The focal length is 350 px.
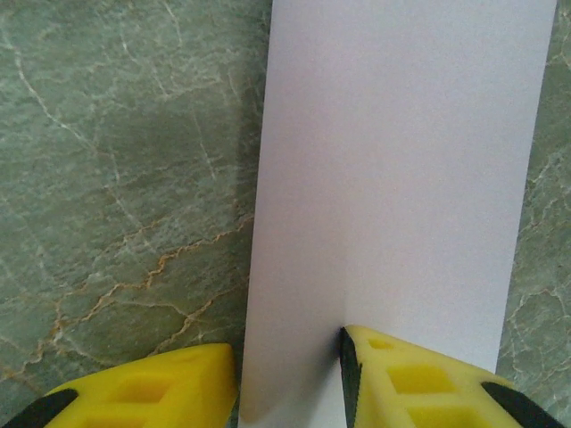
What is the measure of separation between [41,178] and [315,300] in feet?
0.224

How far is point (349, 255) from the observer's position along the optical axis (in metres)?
0.094

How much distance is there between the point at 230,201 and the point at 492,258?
86 millimetres

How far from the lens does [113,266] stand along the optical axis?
0.077m

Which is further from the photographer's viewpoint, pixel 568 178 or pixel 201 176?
pixel 568 178

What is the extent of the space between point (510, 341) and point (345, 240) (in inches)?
3.15

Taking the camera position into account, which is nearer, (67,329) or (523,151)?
(67,329)

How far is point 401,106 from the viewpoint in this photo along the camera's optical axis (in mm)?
92

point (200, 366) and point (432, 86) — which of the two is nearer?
point (200, 366)

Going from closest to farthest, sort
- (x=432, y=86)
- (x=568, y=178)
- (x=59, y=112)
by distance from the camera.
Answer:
(x=59, y=112) < (x=432, y=86) < (x=568, y=178)

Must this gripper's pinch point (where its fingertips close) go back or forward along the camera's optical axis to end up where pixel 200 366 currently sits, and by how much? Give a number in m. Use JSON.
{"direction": "back", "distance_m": 0.023}

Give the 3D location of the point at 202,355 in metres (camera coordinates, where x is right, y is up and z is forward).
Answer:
(-0.017, -0.030, 0.075)

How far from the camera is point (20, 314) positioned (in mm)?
73

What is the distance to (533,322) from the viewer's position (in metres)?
0.124

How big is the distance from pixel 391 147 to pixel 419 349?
5.0 centimetres

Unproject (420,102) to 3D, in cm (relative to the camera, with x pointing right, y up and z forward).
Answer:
(3.7, 3.0, 9.4)

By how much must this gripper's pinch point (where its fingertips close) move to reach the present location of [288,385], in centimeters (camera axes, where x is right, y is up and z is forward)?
(0.1, -1.1, 0.0)

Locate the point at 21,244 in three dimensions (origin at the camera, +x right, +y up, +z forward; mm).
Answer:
(-53, -6, 71)

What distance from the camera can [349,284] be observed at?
9.5 centimetres

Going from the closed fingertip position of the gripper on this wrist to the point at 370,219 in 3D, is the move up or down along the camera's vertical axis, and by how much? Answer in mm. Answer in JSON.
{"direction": "up", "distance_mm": 33}

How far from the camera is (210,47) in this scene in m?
0.076

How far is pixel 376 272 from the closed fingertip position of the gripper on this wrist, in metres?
0.032

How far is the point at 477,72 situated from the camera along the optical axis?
98mm

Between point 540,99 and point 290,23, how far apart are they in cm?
8.3

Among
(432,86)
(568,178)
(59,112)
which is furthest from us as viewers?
(568,178)

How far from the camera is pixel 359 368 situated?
0.072 metres
